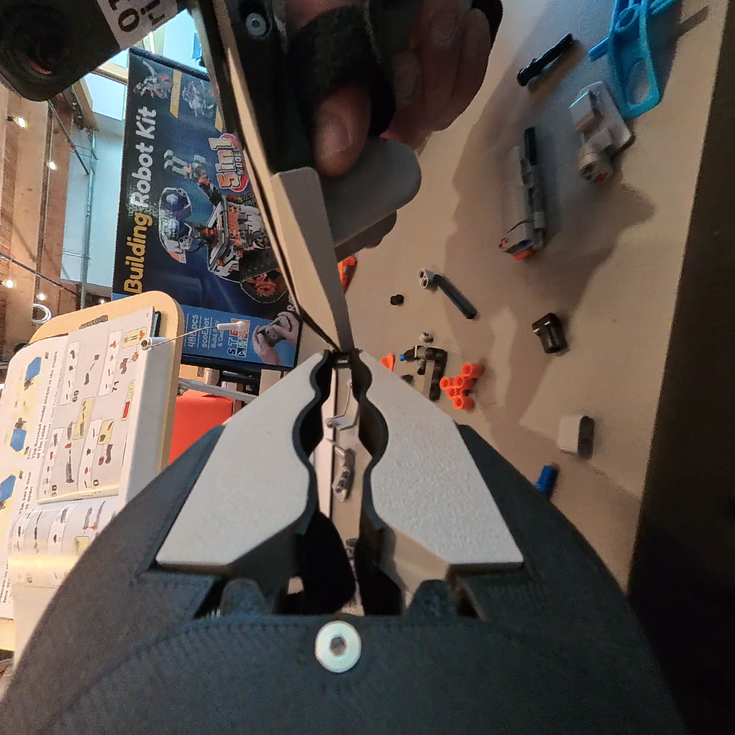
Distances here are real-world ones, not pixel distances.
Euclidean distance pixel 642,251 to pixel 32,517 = 46.5 cm
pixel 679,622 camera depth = 9.6 cm
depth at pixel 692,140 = 13.3 cm
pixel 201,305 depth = 44.6 cm
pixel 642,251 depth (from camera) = 14.0 cm
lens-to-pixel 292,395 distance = 10.5 cm
